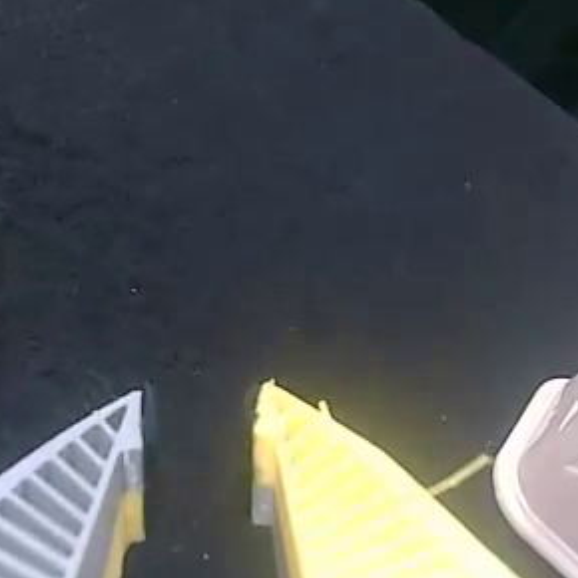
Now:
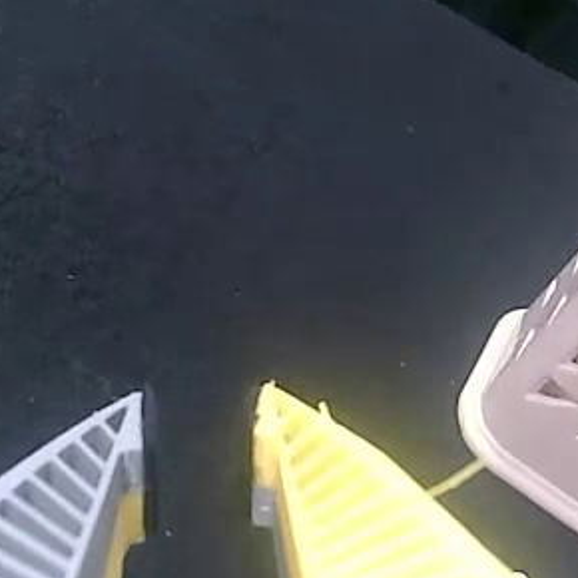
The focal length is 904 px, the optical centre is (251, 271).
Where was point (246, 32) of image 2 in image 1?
[319, 71]
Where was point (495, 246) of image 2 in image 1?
[541, 312]
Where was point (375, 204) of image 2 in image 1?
[430, 255]
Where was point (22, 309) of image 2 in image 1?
[86, 316]
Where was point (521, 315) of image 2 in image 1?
[562, 386]
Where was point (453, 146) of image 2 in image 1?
[508, 208]
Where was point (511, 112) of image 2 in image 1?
[566, 181]
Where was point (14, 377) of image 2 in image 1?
[72, 382]
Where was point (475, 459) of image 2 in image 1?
[506, 522]
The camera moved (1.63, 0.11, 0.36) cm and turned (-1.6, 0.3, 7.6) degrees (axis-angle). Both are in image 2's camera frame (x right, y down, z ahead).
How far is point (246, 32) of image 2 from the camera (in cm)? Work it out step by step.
In image 1: (319, 71)
Lens distortion: small
Without the rotation = (319, 71) rotated by (1.6, -0.3, -7.6) degrees = (286, 37)
Shift in x = 286 − 246 = 40 px
Pixels from centre = 286 − 251 = 35 px
Depth = (focal length × move right − pixels from centre × move ahead) ÷ shift = (904 × 1.63 − 35 × 0.36) ÷ 40 = (1473.52 − 12.6) ÷ 40 = 1460.92 ÷ 40 = 36.5 cm
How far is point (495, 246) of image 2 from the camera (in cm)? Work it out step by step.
In image 1: (541, 312)
Lens distortion: small
Without the rotation = (541, 312) rotated by (1.6, -0.3, -7.6) degrees = (537, 248)
Shift in x = 537 − 495 = 42 px
Pixels from centre = 537 − 251 = 286 px
Depth = (focal length × move right − pixels from centre × move ahead) ÷ shift = (904 × 1.63 − 286 × 0.36) ÷ 42 = (1473.52 − 102.96) ÷ 42 = 1370.56 ÷ 42 = 32.6 cm
